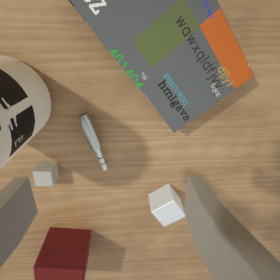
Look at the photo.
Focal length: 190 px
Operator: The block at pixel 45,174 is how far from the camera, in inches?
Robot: Approximately 7.8 inches.
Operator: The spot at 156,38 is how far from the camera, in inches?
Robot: That's 5.9 inches.
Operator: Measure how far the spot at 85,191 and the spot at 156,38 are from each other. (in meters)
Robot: About 0.184 meters apart.
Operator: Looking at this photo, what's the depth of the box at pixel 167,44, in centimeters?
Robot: 15.1 centimeters.
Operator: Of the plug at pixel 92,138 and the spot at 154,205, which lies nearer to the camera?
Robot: The plug at pixel 92,138, by the look of it.
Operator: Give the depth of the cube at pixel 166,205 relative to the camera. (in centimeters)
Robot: Approximately 21.5 centimeters.
